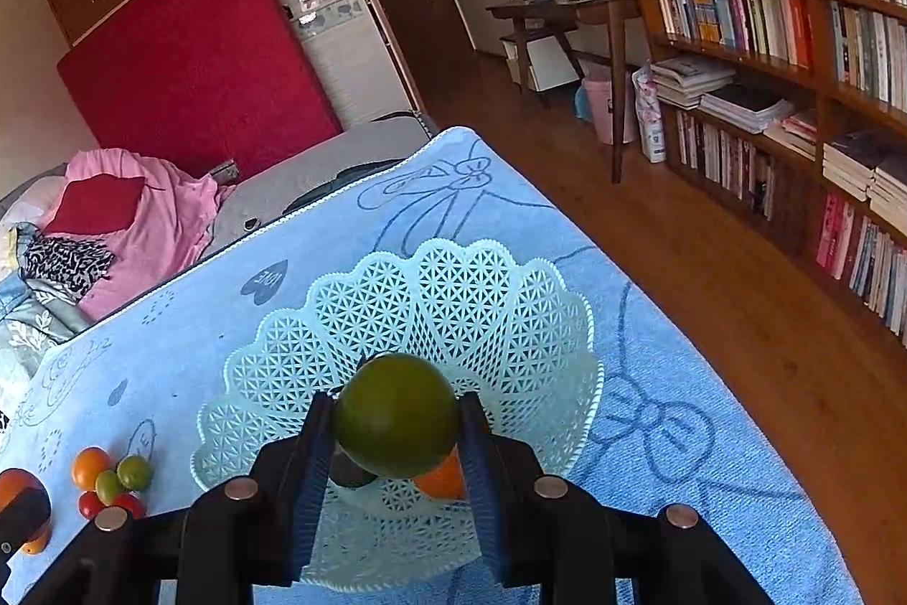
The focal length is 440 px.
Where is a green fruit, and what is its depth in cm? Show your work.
Position in the image: (395, 415)
Endpoints: (351, 378), (447, 457)
Size in the image = √((447 - 351)² + (457 - 378)²) = 124 px
True size ≈ 3.3 cm
Distance from the camera = focal length · true size / size in the image = 440 · 3.3 / 124 = 11.7 cm
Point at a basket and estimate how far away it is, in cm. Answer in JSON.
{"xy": [433, 292], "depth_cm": 28.9}
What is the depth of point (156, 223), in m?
1.665
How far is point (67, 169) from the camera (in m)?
1.841
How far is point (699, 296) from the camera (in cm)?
102.9
